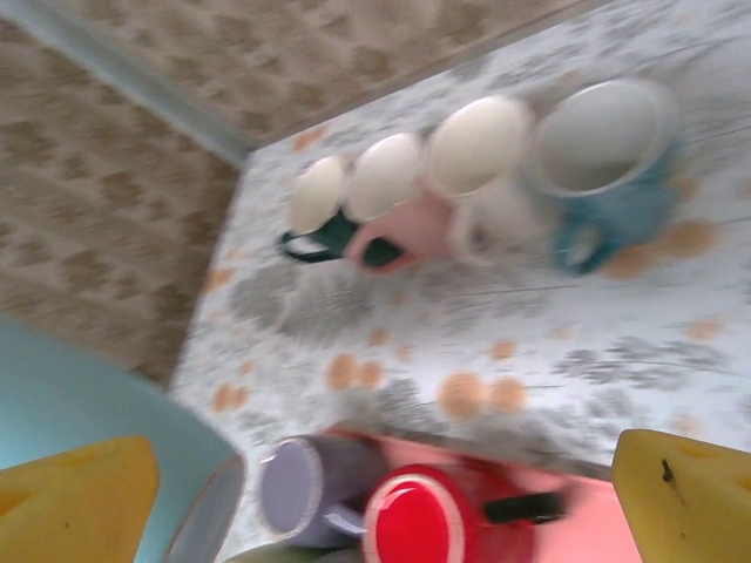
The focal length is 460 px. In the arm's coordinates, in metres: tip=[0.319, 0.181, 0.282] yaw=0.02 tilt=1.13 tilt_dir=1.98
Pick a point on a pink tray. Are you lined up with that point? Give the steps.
Pink tray: at (593, 534)
Where the gripper would land, going straight down: (662, 518)
Offset right in the image ≈ -0.041 m
Offset up in the image ≈ -0.007 m
Image right, in the arm's axes = (cos(yaw), sin(yaw)) = (cos(0.02), sin(0.02)) = (1.000, 0.020)
Image up, in the arm's axes = (-sin(yaw), cos(yaw)) = (-0.020, 1.000)
Move = offset right × image right + offset up × image up = -0.041 × (1.000, 0.020) + (-0.007) × (-0.020, 1.000) = (-0.041, -0.008) m
New position = tip + move = (0.319, 0.181) + (-0.041, -0.008) = (0.278, 0.173) m
Length of the move = √((-0.041)² + (-0.008)²) = 0.042 m
Lined up (within 0.02 m)? 0.042 ≥ 0.02, so no
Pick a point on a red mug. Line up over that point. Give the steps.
Red mug: at (428, 513)
Where the gripper would land, going straight down: (662, 518)
Offset right in the image ≈ -0.109 m
Offset up in the image ≈ 0.005 m
Image right, in the arm's axes = (cos(yaw), sin(yaw)) = (cos(0.02), sin(0.02)) = (1.000, 0.020)
Image up, in the arm's axes = (-sin(yaw), cos(yaw)) = (-0.020, 1.000)
Move = offset right × image right + offset up × image up = -0.109 × (1.000, 0.020) + 0.005 × (-0.020, 1.000) = (-0.109, 0.003) m
New position = tip + move = (0.319, 0.181) + (-0.109, 0.003) = (0.210, 0.184) m
Length of the move = √((-0.109)² + 0.003²) = 0.109 m
Lined up to begin with (within 0.02 m)? 0.109 ≥ 0.02, so no
